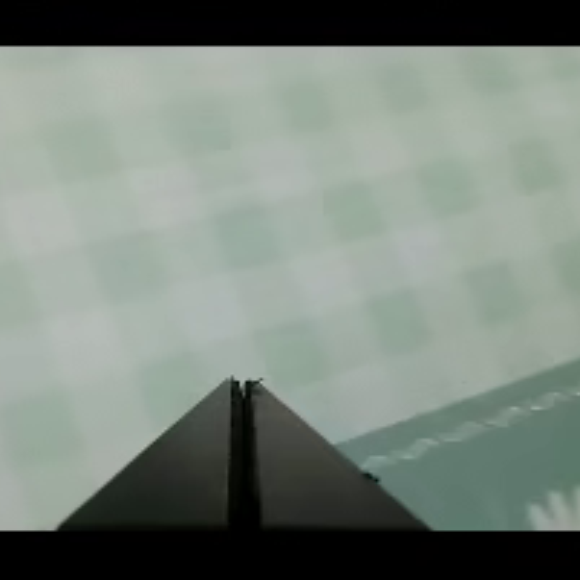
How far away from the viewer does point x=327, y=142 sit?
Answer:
0.479 m from the camera.
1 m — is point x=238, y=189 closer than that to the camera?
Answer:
Yep
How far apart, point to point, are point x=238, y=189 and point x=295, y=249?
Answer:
Straight line: 0.054 m.
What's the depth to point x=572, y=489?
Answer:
0.467 m from the camera.
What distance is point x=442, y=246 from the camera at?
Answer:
Maybe 0.487 m.
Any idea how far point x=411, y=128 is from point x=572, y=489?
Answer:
~0.271 m
